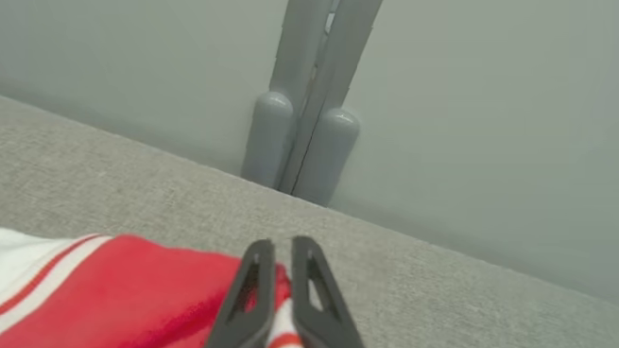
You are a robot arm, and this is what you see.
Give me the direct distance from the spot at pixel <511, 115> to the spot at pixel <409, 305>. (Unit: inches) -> 12.5 inches
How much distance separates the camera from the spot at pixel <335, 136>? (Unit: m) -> 0.479 metres
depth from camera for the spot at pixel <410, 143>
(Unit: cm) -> 47.7 centimetres
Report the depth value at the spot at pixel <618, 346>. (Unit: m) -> 0.185 metres
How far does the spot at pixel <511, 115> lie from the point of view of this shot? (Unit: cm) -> 43.7 centimetres
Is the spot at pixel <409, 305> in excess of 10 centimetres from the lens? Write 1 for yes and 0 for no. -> 1
